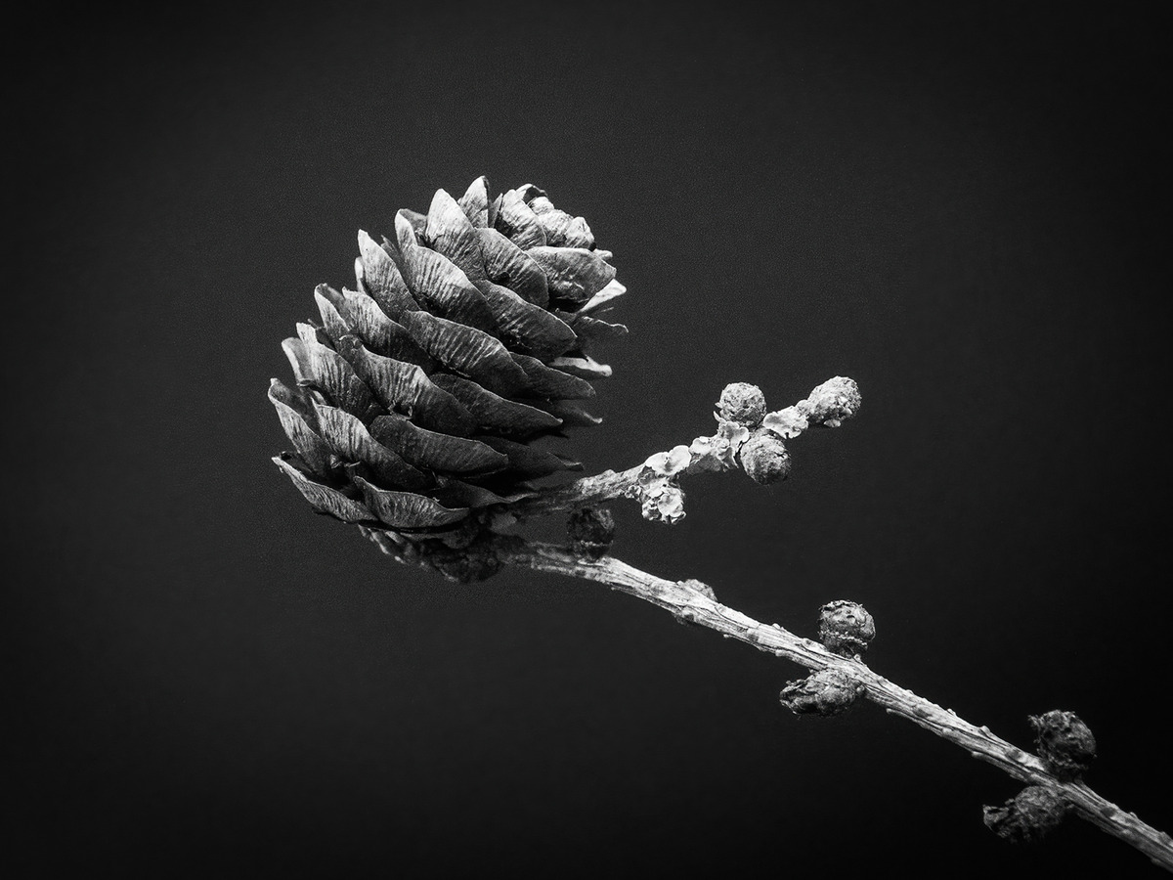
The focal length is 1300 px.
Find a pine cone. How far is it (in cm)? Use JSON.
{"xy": [448, 364], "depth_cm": 9.9}
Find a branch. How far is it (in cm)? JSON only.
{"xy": [709, 453], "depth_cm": 10.3}
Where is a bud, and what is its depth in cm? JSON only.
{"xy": [821, 693], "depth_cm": 9.9}
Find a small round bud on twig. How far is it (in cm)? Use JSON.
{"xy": [1026, 814], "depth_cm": 9.6}
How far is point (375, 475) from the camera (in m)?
0.099
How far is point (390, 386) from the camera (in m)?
0.098
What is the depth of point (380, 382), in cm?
9.8
